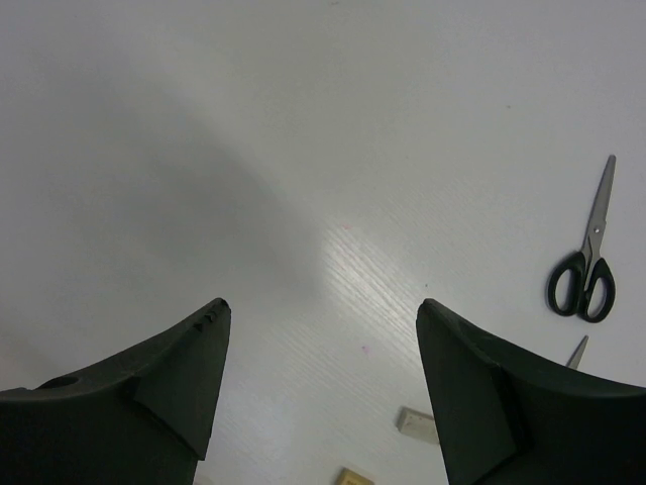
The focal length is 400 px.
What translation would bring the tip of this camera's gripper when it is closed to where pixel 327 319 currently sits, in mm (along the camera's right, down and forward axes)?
(2, 42, 200)

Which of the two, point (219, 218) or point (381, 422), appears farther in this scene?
point (381, 422)

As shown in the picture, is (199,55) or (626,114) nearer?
(199,55)

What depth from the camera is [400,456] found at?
1.185ft

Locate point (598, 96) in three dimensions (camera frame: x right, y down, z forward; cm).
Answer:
(25.1, -13.8, 36.4)

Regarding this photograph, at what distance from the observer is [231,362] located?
1.122ft

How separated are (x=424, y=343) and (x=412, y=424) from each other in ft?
0.85

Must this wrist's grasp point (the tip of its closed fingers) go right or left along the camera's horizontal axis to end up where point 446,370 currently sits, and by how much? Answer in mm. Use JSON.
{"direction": "right", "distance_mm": 36}

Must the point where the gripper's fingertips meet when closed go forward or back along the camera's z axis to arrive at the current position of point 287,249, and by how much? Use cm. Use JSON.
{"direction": "forward", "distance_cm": 19.3}

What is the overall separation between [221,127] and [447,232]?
0.22 metres

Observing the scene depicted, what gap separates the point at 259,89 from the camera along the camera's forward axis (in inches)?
13.12

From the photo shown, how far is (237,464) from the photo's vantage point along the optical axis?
0.35 m

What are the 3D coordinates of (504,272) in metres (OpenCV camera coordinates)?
(0.162, 0.025, 0.363)

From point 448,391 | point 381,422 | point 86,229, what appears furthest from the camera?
point 381,422

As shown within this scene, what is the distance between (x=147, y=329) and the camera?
13.13 inches

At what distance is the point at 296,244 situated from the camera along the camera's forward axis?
0.34 meters

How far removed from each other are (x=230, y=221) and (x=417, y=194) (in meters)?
0.16

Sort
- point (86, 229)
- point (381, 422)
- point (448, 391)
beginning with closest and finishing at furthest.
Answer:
point (448, 391) < point (86, 229) < point (381, 422)

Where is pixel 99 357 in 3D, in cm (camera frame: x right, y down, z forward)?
(-19.2, 9.4, 33.1)

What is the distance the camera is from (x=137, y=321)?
13.09 inches

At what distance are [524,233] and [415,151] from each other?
0.13 m

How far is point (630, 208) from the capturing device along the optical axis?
37.3 cm

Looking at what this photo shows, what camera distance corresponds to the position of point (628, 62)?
0.36 meters

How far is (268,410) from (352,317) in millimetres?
110

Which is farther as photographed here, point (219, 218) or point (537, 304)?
point (537, 304)

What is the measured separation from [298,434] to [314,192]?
0.21 m

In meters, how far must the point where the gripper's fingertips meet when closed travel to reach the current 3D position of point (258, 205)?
0.20
